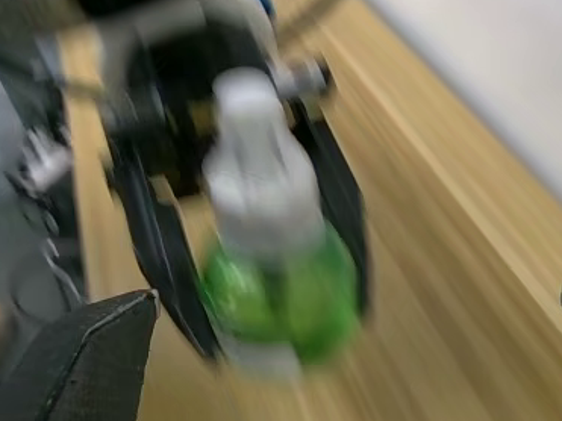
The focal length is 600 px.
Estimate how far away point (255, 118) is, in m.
0.139
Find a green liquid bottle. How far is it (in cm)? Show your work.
Location: (277, 267)
Endpoints: (218, 139), (313, 367)
Size in the image = √((313 - 218)² + (367 - 139)²) = 247 px
Physical size ≈ 6.9 cm
Distance from the camera = focal length × physical size / size in the image = 600 × 6.9 / 247 = 16.8 cm
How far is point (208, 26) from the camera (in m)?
0.189
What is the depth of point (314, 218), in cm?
15.6
